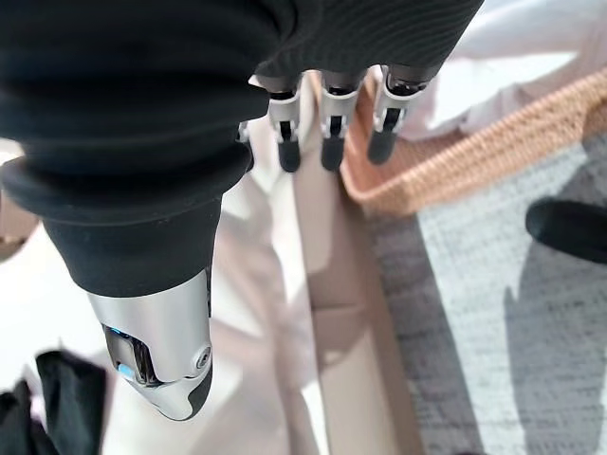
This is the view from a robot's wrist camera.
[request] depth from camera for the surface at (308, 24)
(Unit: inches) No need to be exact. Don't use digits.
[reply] three inches
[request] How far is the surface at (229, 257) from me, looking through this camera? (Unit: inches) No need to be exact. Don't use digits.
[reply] fourteen inches
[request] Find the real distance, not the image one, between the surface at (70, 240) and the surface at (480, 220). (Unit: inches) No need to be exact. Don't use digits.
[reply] twenty-one inches
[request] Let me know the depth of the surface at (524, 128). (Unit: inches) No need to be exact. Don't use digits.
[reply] ten inches
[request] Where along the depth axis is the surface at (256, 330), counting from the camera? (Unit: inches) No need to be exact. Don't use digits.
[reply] fourteen inches
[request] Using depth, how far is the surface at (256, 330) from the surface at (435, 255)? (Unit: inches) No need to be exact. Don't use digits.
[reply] thirteen inches
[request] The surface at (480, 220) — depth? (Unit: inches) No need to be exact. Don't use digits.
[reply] nineteen inches
